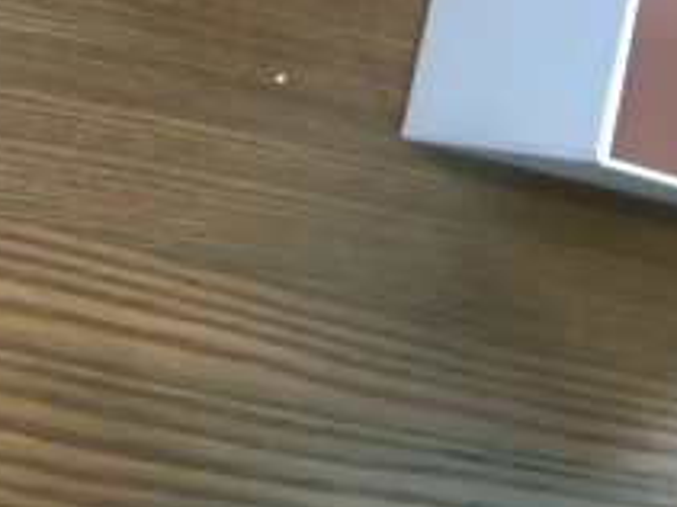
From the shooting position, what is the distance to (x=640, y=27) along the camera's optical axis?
12.59 inches

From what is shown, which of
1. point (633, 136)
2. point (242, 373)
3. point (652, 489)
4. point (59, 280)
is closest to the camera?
point (59, 280)

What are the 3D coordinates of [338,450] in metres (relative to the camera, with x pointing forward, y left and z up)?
(0.306, 0.001, -0.056)

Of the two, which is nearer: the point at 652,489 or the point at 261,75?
the point at 261,75

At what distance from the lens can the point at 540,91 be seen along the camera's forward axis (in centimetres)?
23.8

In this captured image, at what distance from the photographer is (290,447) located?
300mm

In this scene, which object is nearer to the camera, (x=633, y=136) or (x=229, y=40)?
(x=229, y=40)

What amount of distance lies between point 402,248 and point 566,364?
0.066 m

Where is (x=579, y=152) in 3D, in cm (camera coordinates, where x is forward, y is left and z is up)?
(22.1, -4.9, 2.1)

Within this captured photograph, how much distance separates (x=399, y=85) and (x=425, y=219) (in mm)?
39

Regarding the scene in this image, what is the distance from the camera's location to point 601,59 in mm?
218

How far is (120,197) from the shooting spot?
27.2 cm

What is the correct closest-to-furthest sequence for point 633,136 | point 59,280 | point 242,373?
point 59,280 < point 242,373 < point 633,136

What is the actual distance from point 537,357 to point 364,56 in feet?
0.347

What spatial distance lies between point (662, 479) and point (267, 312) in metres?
0.143

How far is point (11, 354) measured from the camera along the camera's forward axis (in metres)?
0.268

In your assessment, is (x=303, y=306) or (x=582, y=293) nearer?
(x=303, y=306)

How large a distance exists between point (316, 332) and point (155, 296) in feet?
0.156

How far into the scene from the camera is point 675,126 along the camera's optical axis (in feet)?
1.082

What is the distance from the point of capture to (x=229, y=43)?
0.907ft

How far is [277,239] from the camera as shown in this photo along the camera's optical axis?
0.289m

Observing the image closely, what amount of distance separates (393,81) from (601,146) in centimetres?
9.2

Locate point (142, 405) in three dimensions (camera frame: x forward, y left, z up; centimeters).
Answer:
(28.3, 5.4, -4.1)
